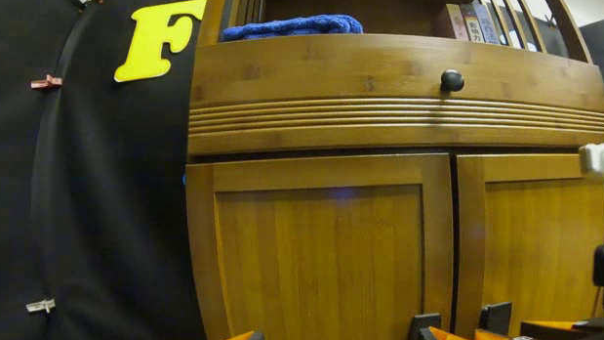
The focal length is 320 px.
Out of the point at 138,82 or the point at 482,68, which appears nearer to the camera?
the point at 482,68

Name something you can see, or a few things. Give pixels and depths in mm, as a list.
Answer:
- blue towel (293,25): 379 mm
- wooden shoe cabinet (395,116): 311 mm
- black knob (452,80): 290 mm

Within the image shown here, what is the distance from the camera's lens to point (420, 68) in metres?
0.317

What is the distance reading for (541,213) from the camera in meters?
0.288

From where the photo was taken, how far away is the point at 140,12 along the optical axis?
0.804 metres

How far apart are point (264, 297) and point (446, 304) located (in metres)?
0.201

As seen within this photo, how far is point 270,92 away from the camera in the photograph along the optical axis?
32.4 centimetres

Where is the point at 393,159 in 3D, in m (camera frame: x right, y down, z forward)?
(0.093, -0.013, 0.308)

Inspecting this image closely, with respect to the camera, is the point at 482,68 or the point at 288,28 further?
the point at 288,28

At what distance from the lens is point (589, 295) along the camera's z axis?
264 mm

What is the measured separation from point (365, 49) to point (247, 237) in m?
0.267

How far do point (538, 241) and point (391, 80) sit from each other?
0.913 feet

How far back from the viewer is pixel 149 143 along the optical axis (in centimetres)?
76.1

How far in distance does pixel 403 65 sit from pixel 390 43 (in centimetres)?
3.7

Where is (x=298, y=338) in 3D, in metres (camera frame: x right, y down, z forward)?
(-0.009, 0.212, 0.301)

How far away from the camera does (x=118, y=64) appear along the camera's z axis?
0.770 meters

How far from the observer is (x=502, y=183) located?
296 mm
